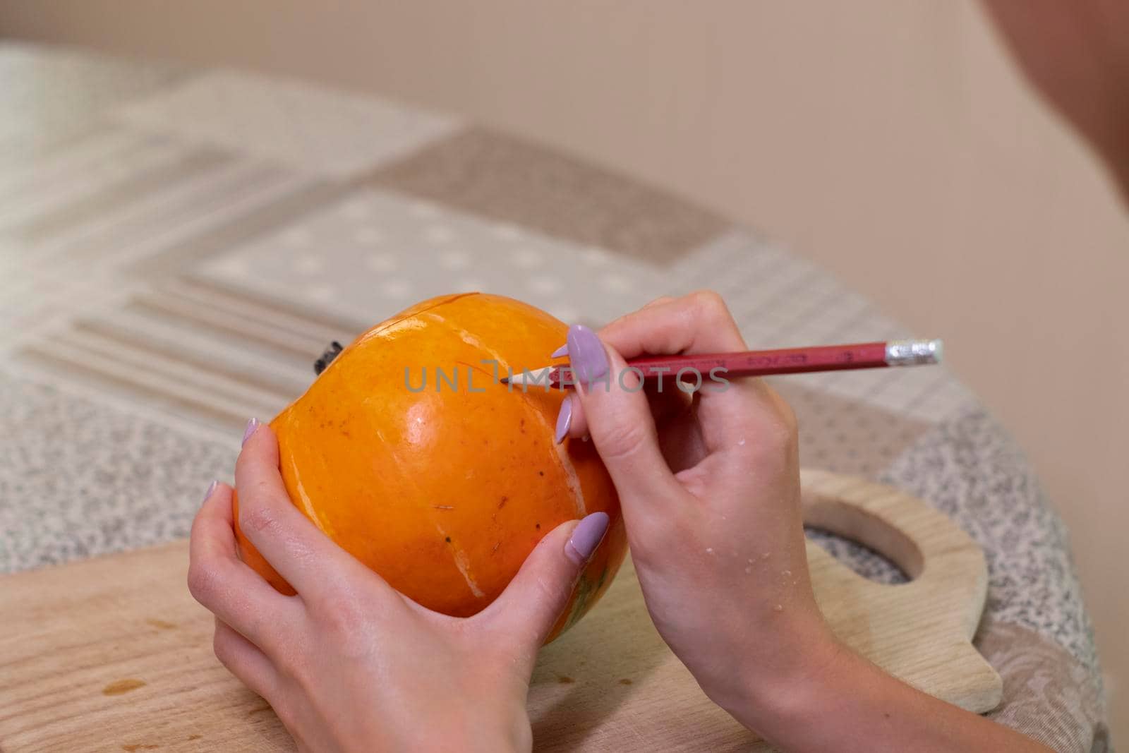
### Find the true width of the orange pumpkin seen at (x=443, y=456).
14.3 centimeters

